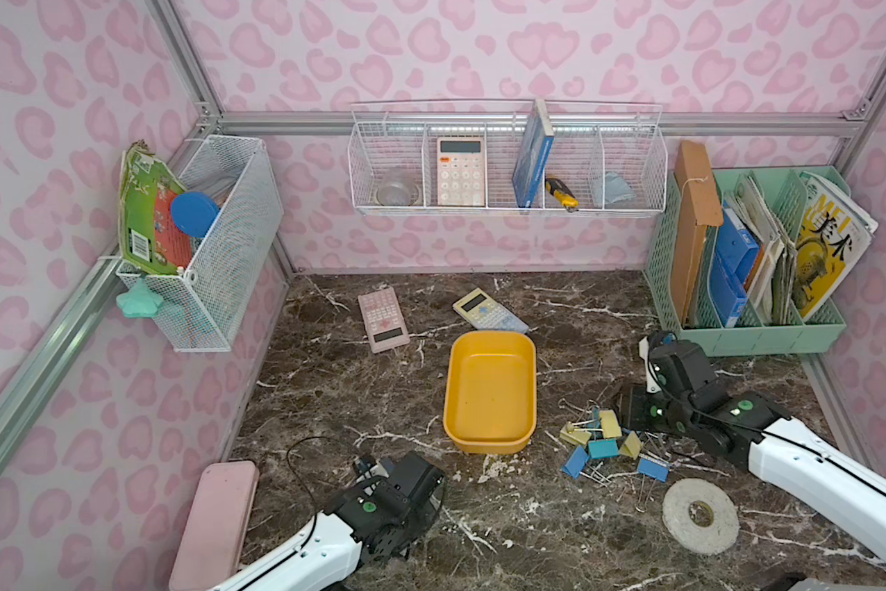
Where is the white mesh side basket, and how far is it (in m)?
(241, 176), 0.837 m
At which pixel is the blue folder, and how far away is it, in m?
(735, 252), 0.984 m
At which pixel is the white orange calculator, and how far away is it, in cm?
(460, 176), 96.3 cm
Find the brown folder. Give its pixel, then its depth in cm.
(696, 207), 85.5 cm
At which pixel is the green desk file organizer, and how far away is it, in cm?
(741, 262), 97.5 cm
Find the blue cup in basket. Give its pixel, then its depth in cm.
(610, 189), 103.4 cm
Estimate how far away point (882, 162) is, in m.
0.955
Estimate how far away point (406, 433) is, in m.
0.967
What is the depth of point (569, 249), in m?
1.237
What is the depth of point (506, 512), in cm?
87.6
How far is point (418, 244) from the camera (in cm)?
122.5
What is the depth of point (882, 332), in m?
0.967
